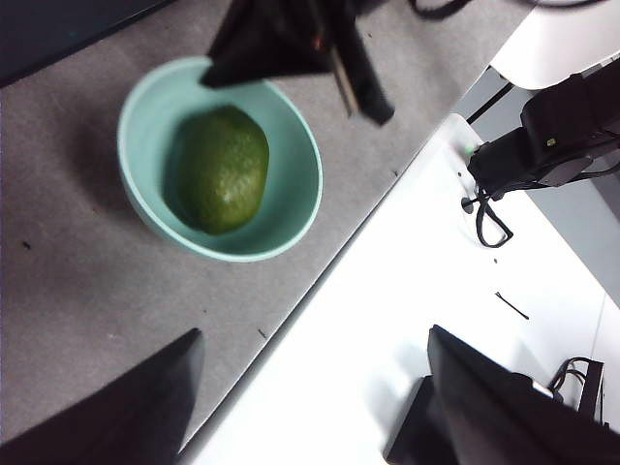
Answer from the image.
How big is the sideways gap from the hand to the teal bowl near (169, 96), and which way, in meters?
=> left by 0.092 m
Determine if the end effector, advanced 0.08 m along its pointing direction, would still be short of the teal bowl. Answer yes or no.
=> yes
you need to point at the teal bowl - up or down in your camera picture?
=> up
